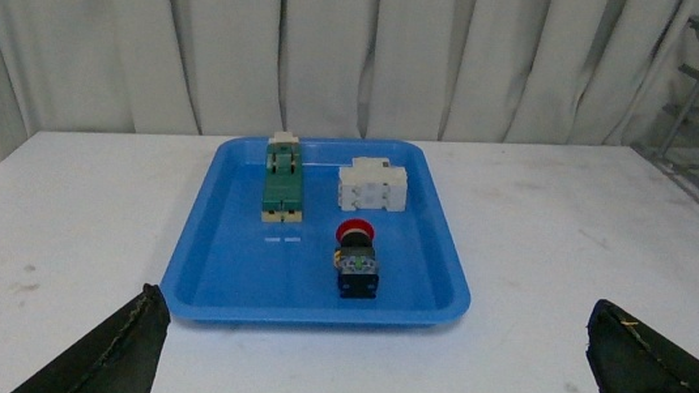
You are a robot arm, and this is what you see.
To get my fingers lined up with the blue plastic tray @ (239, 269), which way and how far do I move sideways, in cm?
8.9 cm to the left
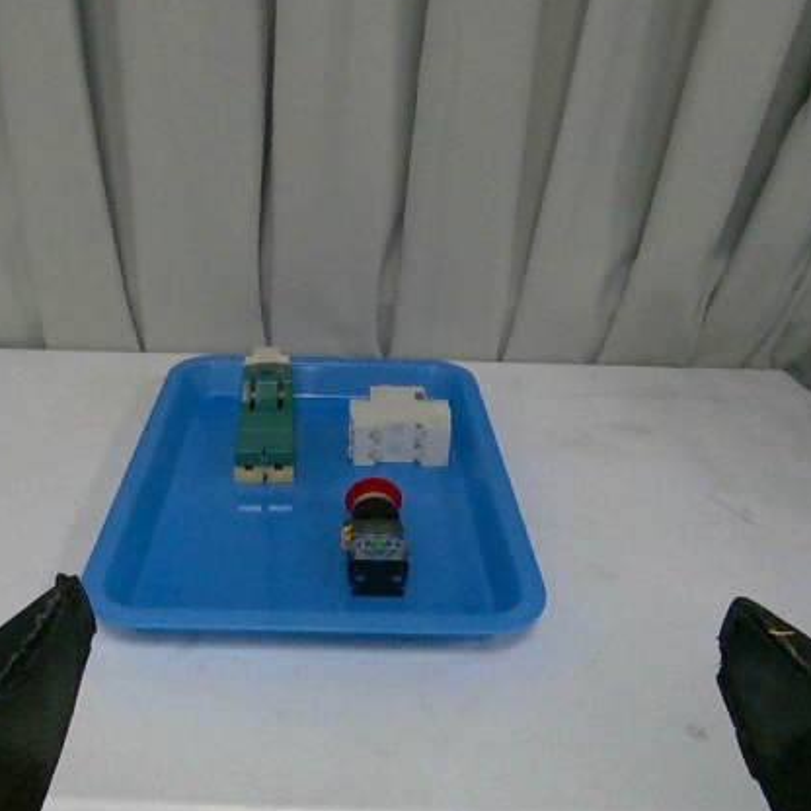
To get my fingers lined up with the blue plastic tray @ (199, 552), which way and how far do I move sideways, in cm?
8.9 cm to the left
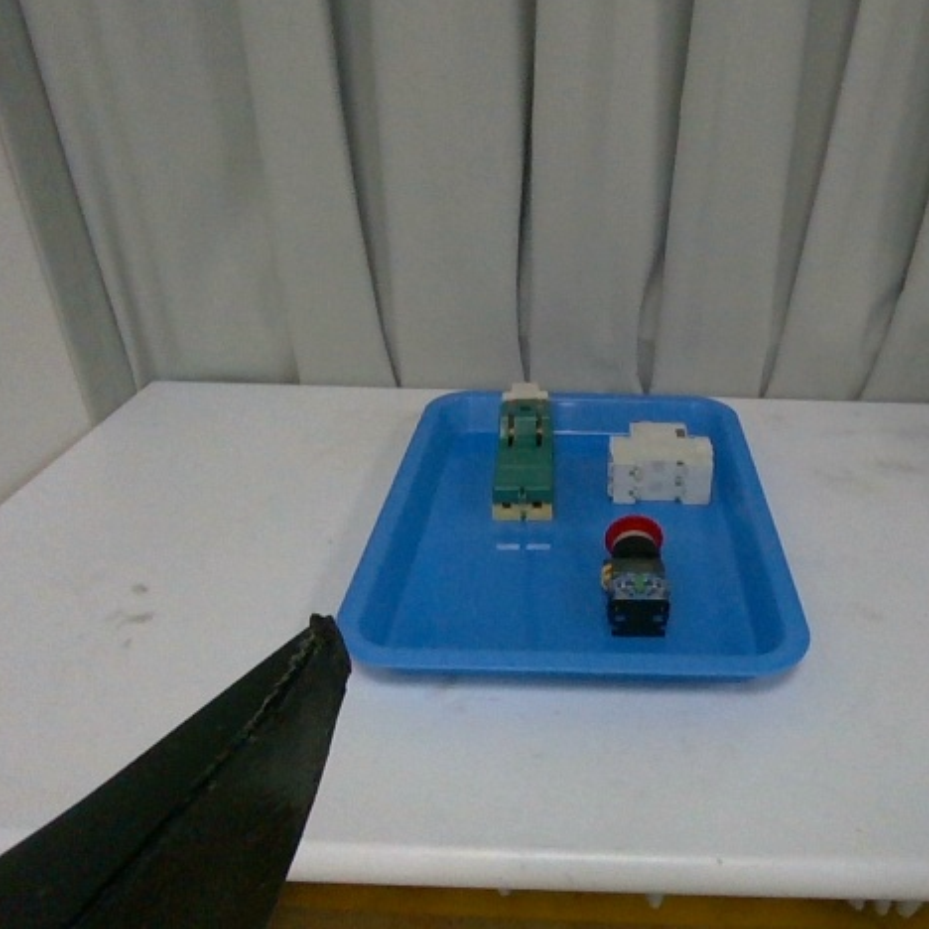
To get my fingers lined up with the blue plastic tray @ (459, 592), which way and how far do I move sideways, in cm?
8.7 cm to the left
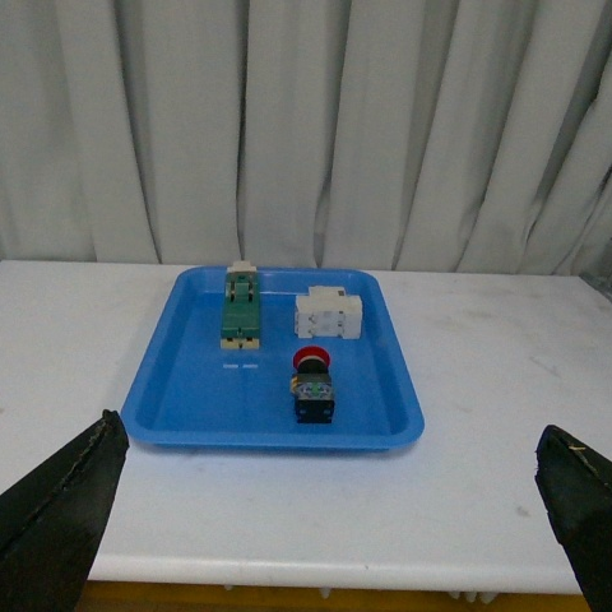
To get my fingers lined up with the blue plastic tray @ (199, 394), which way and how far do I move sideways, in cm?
8.7 cm to the left
